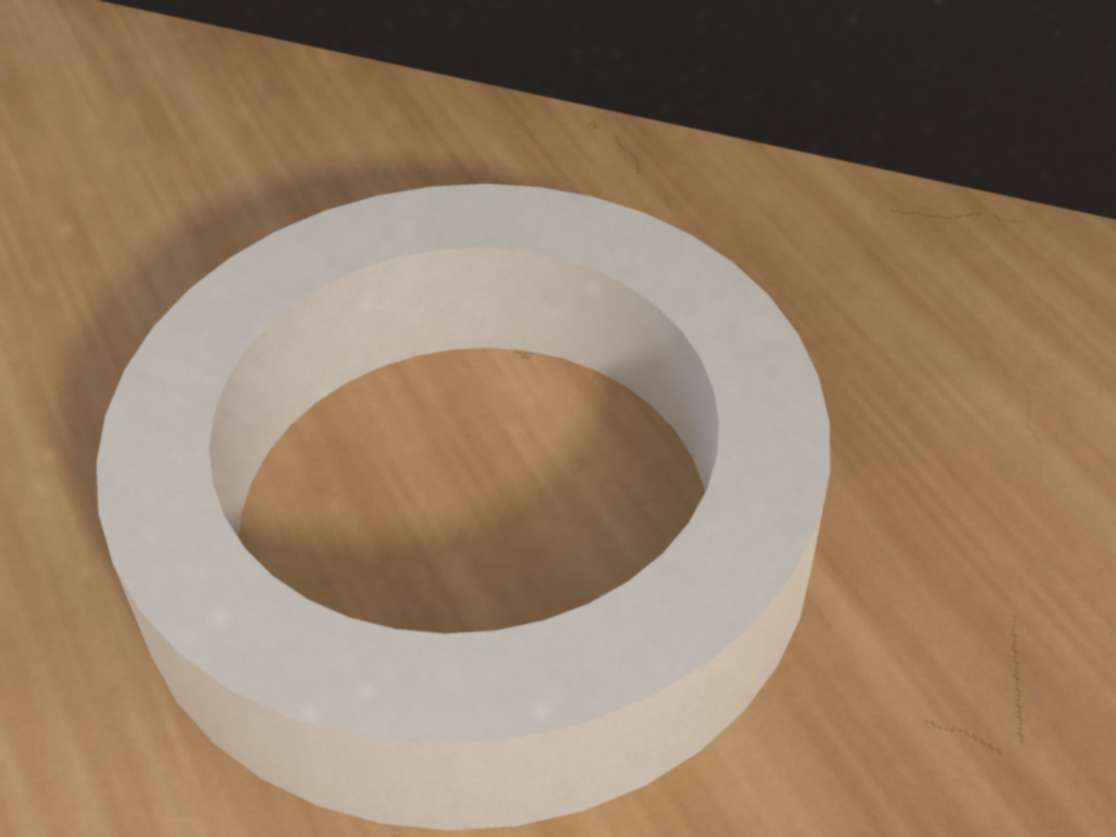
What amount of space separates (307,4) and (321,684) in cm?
17.8

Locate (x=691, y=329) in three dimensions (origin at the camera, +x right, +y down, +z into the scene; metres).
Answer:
(0.021, -0.014, 0.234)

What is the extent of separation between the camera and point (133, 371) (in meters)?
0.230

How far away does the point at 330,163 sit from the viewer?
0.300m

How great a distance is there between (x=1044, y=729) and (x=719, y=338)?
0.247 ft

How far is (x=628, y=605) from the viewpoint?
200 mm

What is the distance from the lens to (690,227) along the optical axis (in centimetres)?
28.6

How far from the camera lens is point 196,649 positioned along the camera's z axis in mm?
196

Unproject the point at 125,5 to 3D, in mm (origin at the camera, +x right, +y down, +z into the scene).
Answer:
(-99, -94, 338)

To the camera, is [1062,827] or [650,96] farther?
[650,96]

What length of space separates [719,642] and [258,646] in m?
0.061

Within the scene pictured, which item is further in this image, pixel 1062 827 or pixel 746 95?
pixel 746 95

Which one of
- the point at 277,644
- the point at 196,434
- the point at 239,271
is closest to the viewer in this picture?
the point at 277,644

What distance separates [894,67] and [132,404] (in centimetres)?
15.2

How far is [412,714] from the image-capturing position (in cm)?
18.9

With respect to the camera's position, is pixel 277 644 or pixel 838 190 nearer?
pixel 277 644

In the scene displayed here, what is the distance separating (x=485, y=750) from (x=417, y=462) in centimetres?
7.0

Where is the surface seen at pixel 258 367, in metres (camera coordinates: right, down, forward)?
(-0.048, -0.008, 0.237)

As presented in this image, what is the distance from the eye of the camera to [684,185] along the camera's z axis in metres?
0.294

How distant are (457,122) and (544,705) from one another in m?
0.155

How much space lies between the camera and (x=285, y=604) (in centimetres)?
20.1

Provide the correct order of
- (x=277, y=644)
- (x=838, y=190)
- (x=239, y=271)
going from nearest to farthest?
(x=277, y=644), (x=239, y=271), (x=838, y=190)

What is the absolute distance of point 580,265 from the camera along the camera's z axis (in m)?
0.244
